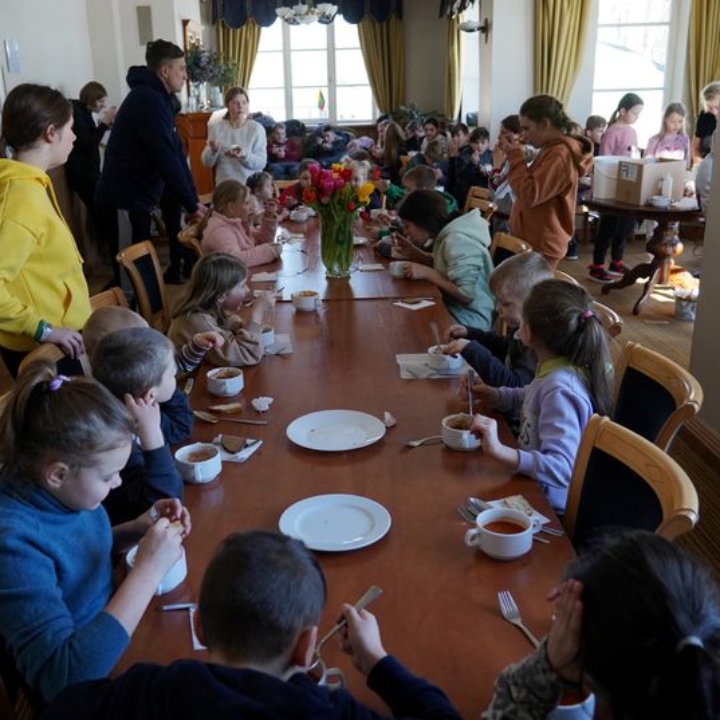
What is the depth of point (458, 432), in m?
1.787
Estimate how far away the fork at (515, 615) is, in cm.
124.7
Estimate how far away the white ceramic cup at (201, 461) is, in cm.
168.4
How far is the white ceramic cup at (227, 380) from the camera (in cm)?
217.4
